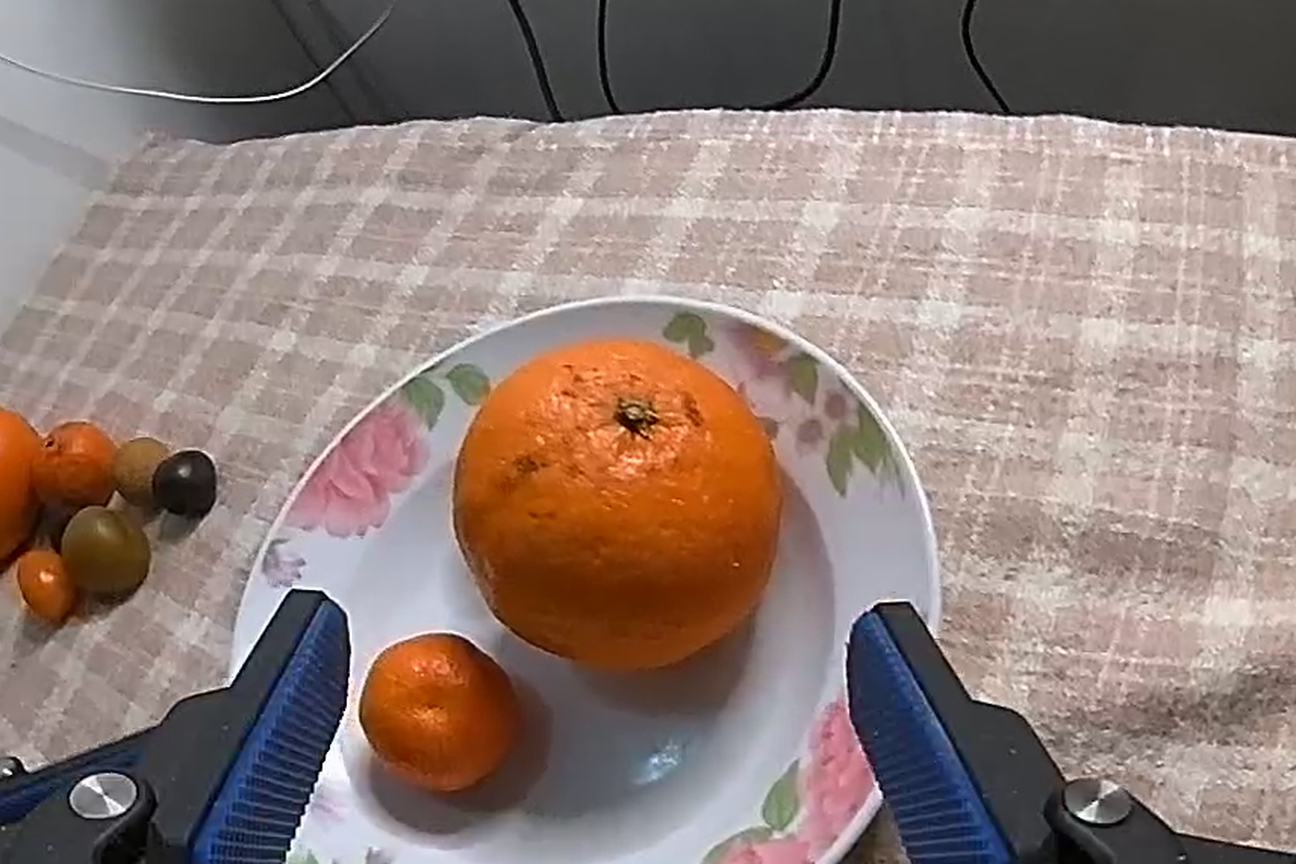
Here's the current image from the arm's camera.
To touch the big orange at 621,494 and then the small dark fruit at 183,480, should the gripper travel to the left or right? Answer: left
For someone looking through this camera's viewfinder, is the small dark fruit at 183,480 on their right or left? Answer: left
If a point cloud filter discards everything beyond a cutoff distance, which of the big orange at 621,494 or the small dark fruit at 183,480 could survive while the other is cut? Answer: the big orange
